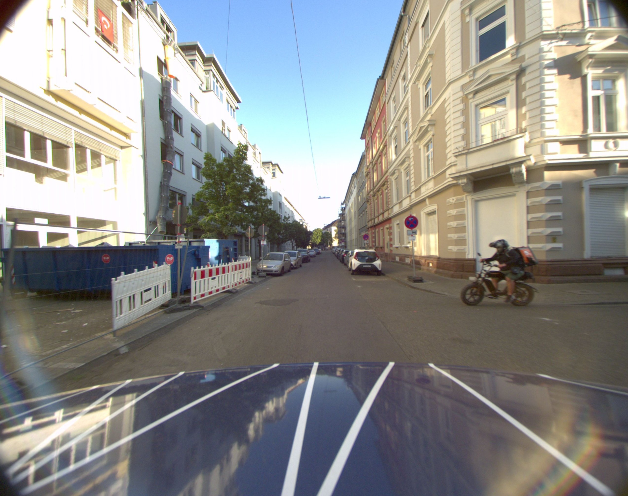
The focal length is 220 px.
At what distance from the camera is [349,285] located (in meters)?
10.1

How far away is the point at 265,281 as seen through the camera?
12140mm

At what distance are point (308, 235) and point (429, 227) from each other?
46946 millimetres

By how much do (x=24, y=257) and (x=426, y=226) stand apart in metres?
17.0

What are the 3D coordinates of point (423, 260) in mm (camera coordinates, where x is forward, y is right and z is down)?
(13021, 6424, 734)

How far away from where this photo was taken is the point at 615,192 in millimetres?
7694

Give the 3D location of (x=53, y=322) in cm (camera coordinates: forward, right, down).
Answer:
(570, -656, 187)

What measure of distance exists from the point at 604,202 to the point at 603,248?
5.25 ft

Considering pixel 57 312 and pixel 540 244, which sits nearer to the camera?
pixel 57 312

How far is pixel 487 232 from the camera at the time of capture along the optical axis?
9.00 metres

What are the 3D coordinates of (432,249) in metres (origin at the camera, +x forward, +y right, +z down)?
(12.54, 6.71, 0.10)

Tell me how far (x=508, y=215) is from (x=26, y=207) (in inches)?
743

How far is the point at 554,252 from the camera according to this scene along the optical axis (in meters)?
7.53

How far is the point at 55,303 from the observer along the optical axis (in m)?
8.07

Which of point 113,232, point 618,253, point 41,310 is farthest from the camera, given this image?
point 113,232

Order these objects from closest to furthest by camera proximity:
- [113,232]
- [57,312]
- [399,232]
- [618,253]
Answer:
[57,312] → [618,253] → [113,232] → [399,232]

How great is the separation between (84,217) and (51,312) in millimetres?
6482

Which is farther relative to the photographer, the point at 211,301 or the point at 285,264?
the point at 285,264

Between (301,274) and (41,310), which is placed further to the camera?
(301,274)

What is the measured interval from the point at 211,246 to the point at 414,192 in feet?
40.2

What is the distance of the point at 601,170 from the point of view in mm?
7507

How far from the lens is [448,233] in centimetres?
1036

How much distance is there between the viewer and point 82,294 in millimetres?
7259
